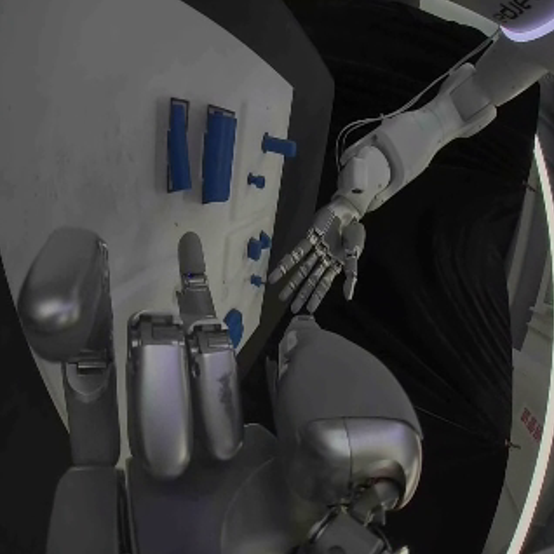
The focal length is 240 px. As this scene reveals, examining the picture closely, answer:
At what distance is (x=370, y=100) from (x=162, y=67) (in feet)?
4.16

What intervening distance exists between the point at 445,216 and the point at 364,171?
2.632 ft

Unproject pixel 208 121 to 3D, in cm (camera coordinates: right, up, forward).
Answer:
(-5.2, 10.0, 16.7)

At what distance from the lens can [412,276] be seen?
3.024ft

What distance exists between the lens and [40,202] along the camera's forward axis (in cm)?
7.9

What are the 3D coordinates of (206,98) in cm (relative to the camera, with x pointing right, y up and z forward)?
(-5.7, 12.4, 17.5)

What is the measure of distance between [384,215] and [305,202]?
531mm

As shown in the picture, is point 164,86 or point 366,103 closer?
point 164,86

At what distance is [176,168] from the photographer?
14.9cm

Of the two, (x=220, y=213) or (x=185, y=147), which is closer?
(x=185, y=147)

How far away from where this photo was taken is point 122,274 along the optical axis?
0.14m

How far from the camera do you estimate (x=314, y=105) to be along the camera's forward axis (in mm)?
467

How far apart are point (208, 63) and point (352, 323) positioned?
38.08 inches

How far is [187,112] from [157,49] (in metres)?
0.04

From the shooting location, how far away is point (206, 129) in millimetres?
170

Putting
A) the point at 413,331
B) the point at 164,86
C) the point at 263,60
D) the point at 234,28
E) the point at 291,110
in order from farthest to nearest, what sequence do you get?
the point at 413,331
the point at 291,110
the point at 263,60
the point at 234,28
the point at 164,86

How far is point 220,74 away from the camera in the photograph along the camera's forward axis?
18.1 cm

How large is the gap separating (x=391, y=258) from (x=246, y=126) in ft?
2.89

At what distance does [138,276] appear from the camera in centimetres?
16.0

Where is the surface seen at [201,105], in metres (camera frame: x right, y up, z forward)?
(-0.060, 0.117, 0.172)

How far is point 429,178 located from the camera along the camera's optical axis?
0.91 metres

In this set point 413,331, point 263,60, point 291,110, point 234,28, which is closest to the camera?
point 234,28

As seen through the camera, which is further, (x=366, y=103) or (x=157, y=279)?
(x=366, y=103)
